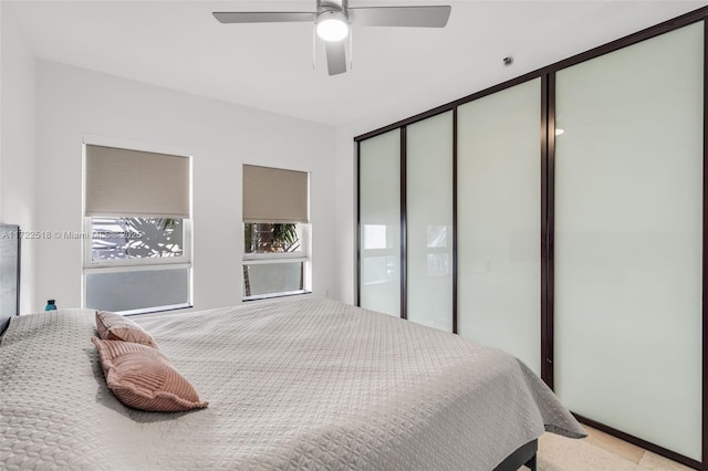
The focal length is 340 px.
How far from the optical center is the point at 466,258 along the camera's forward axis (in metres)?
3.02

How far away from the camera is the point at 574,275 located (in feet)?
7.68

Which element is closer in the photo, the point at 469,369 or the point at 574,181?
the point at 469,369

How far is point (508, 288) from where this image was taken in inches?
107

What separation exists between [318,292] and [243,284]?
3.02ft

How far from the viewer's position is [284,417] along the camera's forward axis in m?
1.04

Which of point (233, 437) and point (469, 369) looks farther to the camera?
point (469, 369)

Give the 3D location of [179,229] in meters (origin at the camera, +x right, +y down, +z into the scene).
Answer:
(-1.74, -0.06, 3.42)

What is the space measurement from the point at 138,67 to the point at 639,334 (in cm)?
409

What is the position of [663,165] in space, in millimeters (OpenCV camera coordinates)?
(1783, -405, 1974)

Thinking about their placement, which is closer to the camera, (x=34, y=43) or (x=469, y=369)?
(x=469, y=369)

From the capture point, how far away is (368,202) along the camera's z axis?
4059 millimetres

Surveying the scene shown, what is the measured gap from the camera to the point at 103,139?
291 cm

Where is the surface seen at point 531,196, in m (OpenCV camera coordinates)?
(1.34, -0.30, 2.58)

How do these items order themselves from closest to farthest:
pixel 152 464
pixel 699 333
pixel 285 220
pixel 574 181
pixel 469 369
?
pixel 152 464
pixel 469 369
pixel 699 333
pixel 574 181
pixel 285 220

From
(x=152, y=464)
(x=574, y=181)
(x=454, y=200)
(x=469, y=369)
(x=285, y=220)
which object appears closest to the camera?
(x=152, y=464)

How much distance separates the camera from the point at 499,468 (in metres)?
1.37

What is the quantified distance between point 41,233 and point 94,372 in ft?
7.46

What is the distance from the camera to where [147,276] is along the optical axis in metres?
3.26

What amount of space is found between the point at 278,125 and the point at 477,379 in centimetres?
343

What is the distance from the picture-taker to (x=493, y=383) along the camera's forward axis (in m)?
1.40

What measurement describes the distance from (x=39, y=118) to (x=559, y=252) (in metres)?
4.03

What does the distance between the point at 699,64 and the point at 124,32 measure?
3.49 metres
